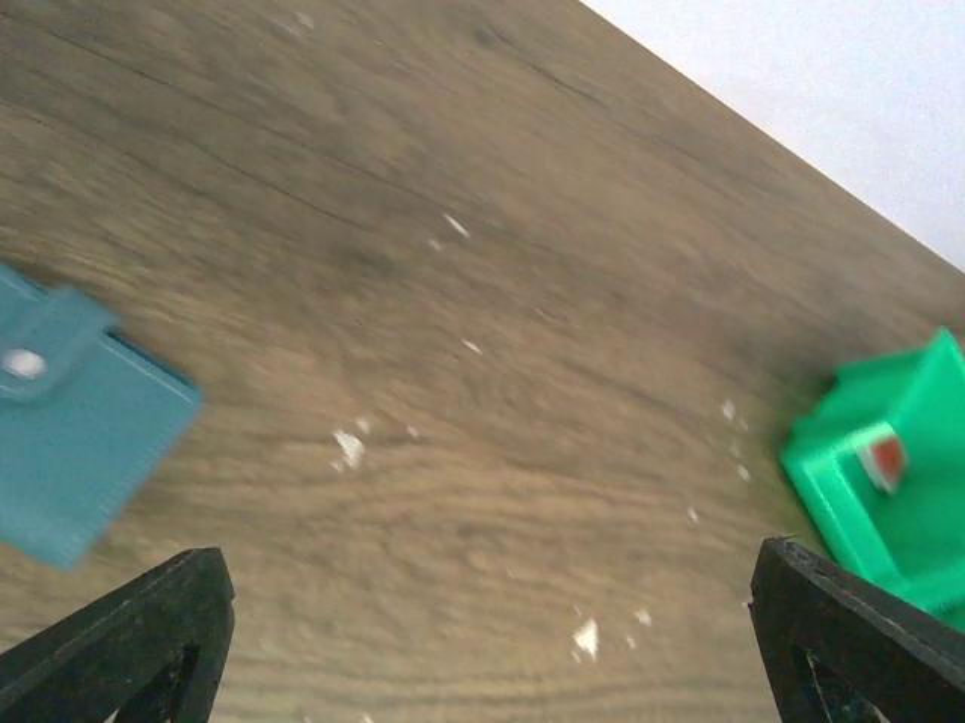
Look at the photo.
- tool tip to the blue card holder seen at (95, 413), distance please
Report lengths in mm.
- ~179 millimeters
